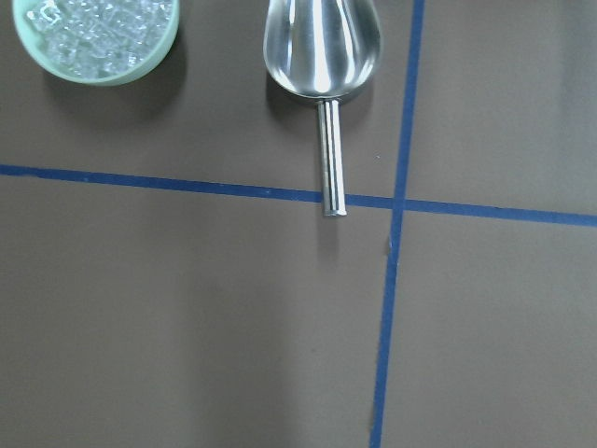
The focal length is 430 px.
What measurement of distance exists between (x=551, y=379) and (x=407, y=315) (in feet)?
0.457

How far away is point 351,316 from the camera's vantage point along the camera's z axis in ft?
1.280

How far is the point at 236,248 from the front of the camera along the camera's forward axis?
0.395m

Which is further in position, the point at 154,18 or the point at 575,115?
the point at 575,115

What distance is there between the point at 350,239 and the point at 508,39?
231mm

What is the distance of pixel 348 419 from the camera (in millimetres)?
388

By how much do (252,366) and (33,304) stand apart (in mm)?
212

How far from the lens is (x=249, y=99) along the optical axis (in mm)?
396

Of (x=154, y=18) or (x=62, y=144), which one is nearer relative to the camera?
(x=154, y=18)

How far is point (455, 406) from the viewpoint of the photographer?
1.263 ft

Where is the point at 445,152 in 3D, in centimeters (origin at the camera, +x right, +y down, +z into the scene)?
(13.2, -6.3, 39.0)

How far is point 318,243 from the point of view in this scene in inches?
15.44

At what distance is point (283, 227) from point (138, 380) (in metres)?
0.193

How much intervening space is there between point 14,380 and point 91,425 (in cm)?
8.4

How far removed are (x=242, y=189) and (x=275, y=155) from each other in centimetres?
4.4

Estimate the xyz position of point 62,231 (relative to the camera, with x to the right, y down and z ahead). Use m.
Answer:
(-0.220, 0.009, 0.401)

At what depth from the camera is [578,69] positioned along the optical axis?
387 mm

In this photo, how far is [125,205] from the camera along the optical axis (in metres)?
0.399

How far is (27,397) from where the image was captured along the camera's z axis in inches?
15.72

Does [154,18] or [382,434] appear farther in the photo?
[382,434]

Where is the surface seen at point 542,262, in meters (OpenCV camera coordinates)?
(0.217, 0.036, 0.385)
